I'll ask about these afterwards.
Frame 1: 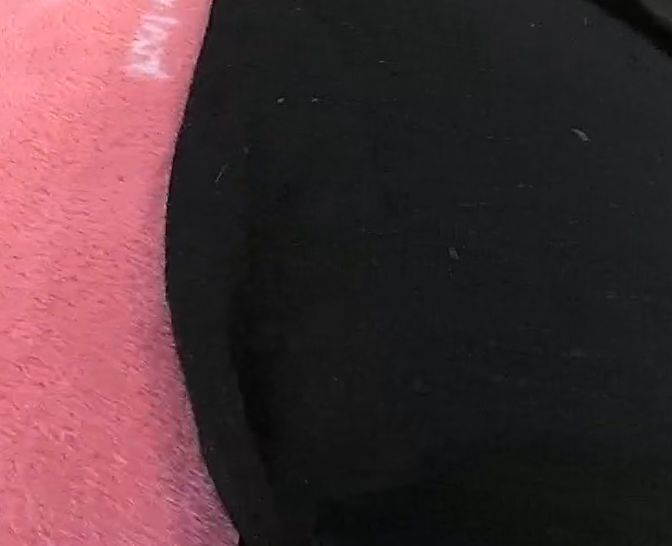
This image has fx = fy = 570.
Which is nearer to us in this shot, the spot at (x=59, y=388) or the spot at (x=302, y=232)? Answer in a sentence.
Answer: I'd say the spot at (x=59, y=388).
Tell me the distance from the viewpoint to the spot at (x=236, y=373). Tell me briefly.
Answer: Estimated at 133 mm.
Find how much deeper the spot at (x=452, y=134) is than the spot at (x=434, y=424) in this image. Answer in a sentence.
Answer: The gap is 50 mm.
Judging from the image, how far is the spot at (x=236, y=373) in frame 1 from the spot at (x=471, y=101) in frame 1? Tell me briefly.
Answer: Around 132 mm.
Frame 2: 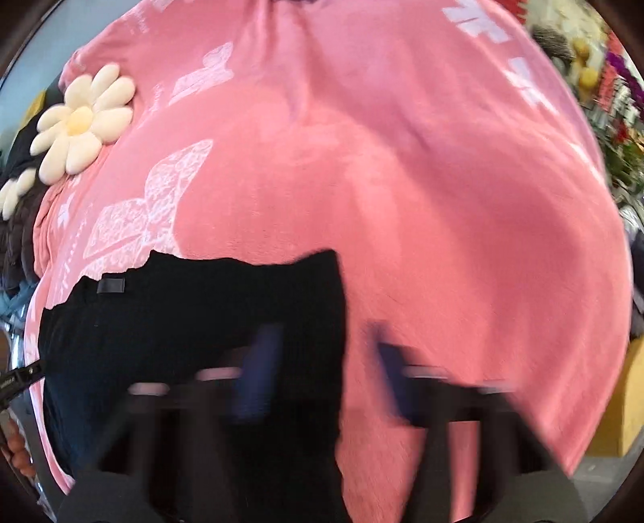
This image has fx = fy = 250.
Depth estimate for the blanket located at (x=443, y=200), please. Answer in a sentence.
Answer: Its depth is about 211 mm.
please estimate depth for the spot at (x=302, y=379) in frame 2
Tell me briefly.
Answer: Close to 137 mm.
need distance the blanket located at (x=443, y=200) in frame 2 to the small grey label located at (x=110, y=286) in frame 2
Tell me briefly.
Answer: Approximately 337 mm.
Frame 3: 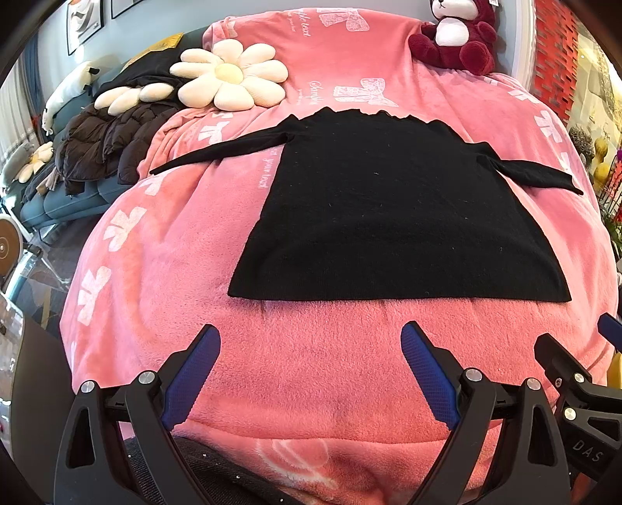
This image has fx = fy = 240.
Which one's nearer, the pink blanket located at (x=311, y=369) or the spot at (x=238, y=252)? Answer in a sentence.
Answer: The pink blanket located at (x=311, y=369) is nearer.
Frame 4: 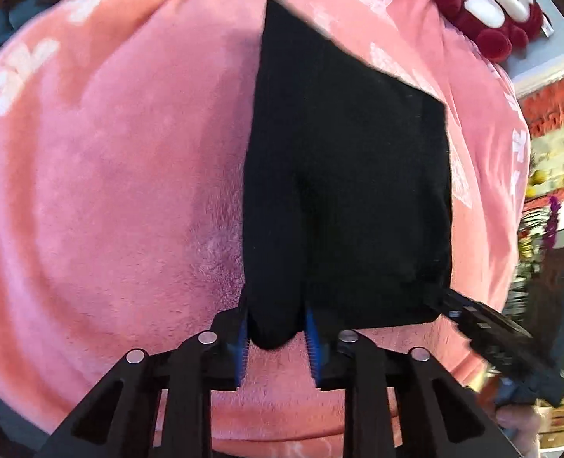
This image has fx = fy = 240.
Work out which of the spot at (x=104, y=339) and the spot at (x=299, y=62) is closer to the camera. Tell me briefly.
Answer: Closer: the spot at (x=104, y=339)
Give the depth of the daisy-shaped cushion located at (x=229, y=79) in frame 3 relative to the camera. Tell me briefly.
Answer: Approximately 728 mm.
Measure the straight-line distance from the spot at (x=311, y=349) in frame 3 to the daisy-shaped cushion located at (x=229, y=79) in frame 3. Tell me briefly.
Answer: Roughly 1028 mm.
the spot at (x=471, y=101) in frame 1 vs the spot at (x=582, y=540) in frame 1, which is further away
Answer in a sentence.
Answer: The farther one is the spot at (x=471, y=101) in frame 1.
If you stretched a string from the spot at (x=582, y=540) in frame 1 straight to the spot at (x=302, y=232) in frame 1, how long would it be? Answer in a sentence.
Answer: I'd say 115 mm.
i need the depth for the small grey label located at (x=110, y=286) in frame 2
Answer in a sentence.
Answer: I'd estimate 178 mm.
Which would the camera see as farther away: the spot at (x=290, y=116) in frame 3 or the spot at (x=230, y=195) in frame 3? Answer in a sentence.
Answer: The spot at (x=290, y=116) in frame 3 is the farther one.
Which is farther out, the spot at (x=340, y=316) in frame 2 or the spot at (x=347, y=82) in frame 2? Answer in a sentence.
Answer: The spot at (x=347, y=82) in frame 2 lies farther out.
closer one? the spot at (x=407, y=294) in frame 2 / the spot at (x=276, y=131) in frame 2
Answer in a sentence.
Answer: That's the spot at (x=407, y=294) in frame 2.
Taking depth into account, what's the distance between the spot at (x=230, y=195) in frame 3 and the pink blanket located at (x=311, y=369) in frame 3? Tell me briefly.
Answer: Looks like 266 mm.
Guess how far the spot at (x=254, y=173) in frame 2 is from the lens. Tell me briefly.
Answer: Looks like 234 mm.
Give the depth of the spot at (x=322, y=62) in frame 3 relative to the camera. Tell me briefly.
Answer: Somewhere near 792 mm.
